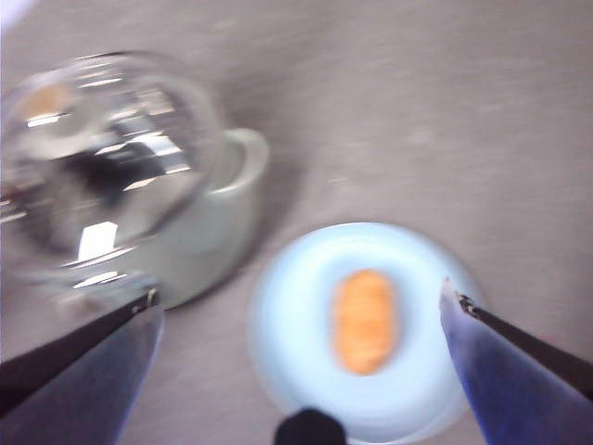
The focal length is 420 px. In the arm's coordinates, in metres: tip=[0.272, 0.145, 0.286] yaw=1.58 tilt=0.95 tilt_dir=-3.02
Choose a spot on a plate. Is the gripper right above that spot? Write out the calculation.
Plate: pixel (296, 362)
Where the gripper would land: (346, 421)
Error right in the picture ≈ -0.043 m
Error up in the picture ≈ 0.048 m
Picture right, in the arm's axes = (cos(yaw), sin(yaw)) = (cos(1.58), sin(1.58)) = (-0.009, 1.000)
Picture up, in the arm's axes = (-sin(yaw), cos(yaw)) = (-1.000, -0.009)
Move = error right × picture right + error up × picture up = -0.043 × (-0.009, 1.000) + 0.048 × (-1.000, -0.009) = (-0.048, -0.043) m
Goal = tip + move = (0.272, 0.145) + (-0.048, -0.043) = (0.224, 0.102) m
Length of the move = √((-0.048)² + (-0.043)²) = 0.064 m
Lined up (within 0.02 m)? 0.064 ≥ 0.02, so no
